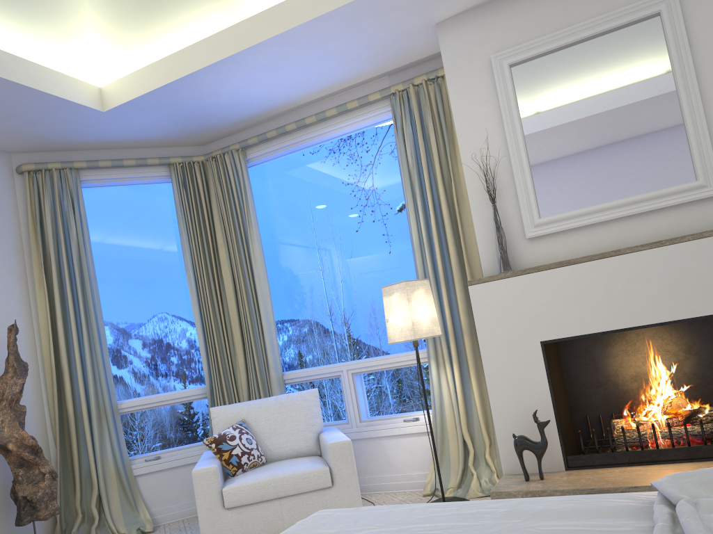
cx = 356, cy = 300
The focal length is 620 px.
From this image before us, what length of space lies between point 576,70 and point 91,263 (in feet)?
10.1

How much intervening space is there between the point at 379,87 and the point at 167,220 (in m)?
1.72

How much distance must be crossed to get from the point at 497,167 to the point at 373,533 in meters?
2.26

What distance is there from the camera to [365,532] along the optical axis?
128 cm

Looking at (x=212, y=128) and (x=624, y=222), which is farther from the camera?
(x=212, y=128)

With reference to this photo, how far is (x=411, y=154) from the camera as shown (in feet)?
11.9

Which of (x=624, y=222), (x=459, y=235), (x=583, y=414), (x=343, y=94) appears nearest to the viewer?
(x=624, y=222)

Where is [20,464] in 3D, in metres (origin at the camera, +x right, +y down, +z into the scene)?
(-1.85, 0.91, 3.40)

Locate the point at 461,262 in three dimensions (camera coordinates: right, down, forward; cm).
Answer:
(60, -21, 351)

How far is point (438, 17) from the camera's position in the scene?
3168 millimetres

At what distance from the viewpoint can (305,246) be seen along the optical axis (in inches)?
162

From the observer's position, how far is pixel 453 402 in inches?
137

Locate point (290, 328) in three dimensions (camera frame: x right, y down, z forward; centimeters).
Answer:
(-45, 19, 417)

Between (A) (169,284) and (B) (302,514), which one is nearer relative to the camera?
(B) (302,514)

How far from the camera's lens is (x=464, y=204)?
350 centimetres

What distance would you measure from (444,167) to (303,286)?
124 centimetres

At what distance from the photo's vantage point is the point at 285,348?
13.7 feet

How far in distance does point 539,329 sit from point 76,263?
9.35ft

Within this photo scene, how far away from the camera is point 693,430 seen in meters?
2.77

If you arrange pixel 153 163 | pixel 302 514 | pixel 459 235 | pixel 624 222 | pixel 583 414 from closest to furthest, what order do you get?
1. pixel 624 222
2. pixel 302 514
3. pixel 583 414
4. pixel 459 235
5. pixel 153 163

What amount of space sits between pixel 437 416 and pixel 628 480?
3.95ft

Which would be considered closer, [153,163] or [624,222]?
[624,222]

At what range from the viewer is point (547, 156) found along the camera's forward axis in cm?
298
